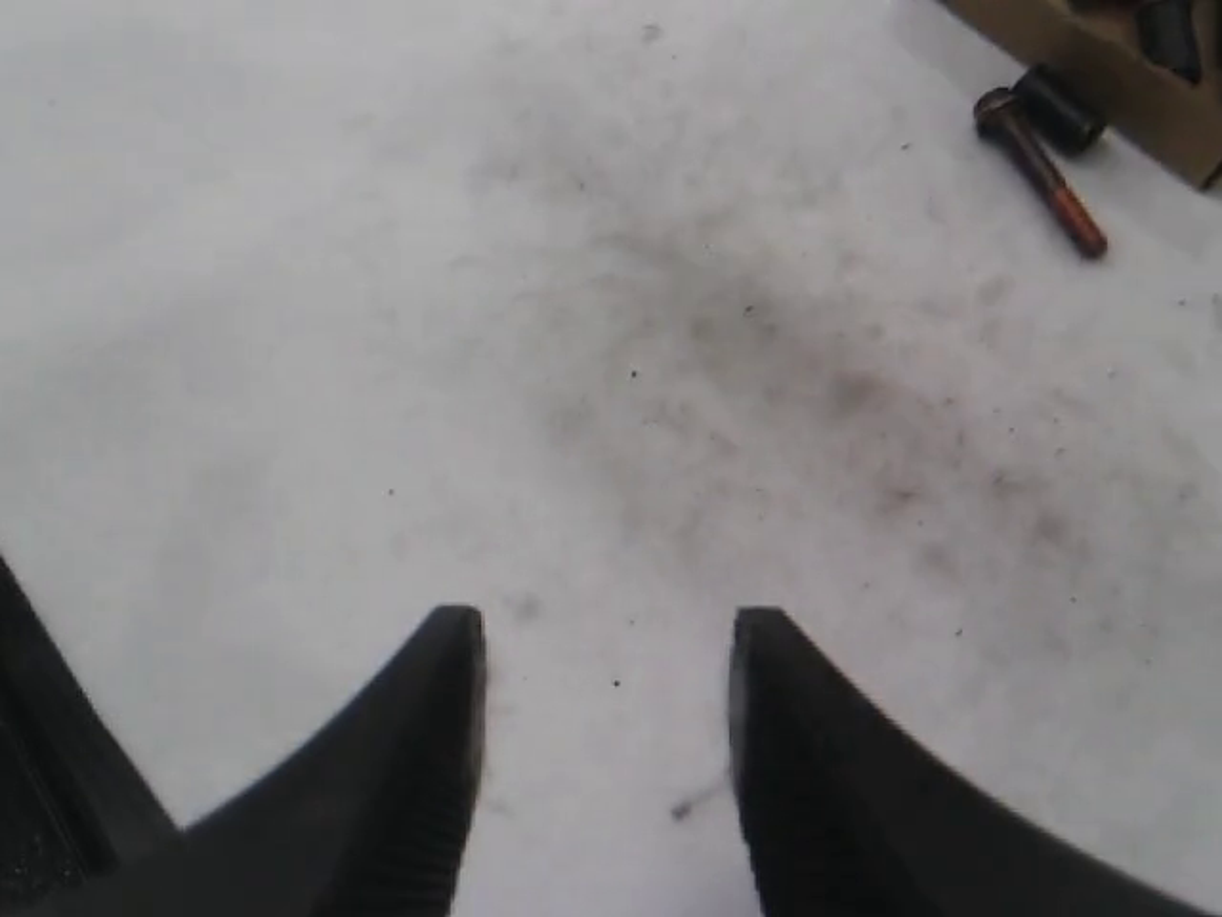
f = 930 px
Question: Need to know how long the black sleeve is before moving on. (Unit: m) Answer in JSON.
Answer: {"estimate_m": 0.038}

Question: Tell me how far into the scene the white tabletop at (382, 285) sits, measured from the camera. (Unit: m) Answer in JSON.
Answer: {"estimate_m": 0.368}

